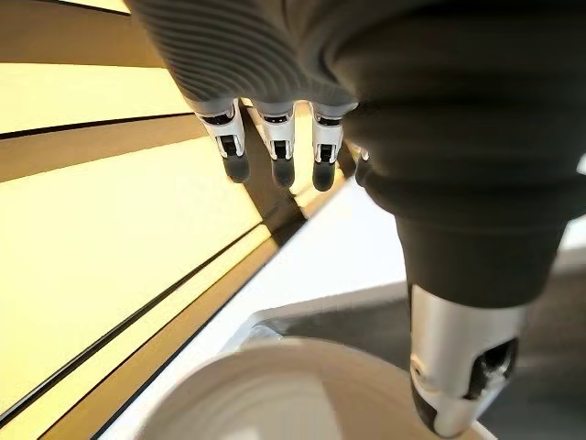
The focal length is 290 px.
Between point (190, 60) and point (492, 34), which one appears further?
point (190, 60)

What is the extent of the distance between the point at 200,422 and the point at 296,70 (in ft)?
0.620

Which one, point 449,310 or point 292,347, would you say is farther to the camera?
point 292,347

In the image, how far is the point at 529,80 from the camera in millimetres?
44

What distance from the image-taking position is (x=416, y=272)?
0.067m

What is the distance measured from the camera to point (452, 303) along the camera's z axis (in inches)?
2.47

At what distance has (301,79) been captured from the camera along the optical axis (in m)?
0.080

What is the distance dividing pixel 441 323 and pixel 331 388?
12.8cm

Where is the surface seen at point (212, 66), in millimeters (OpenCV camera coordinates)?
(-24, -47, 80)

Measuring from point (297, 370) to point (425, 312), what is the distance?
13.2 centimetres

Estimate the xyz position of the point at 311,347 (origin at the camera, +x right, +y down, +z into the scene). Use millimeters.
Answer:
(7, 66, 169)

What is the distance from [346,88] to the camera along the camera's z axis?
2.47 inches

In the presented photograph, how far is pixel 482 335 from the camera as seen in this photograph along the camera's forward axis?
6.3cm

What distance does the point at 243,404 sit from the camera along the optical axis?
17.9 centimetres

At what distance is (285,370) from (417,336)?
0.126 metres

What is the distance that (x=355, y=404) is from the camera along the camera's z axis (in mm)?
165
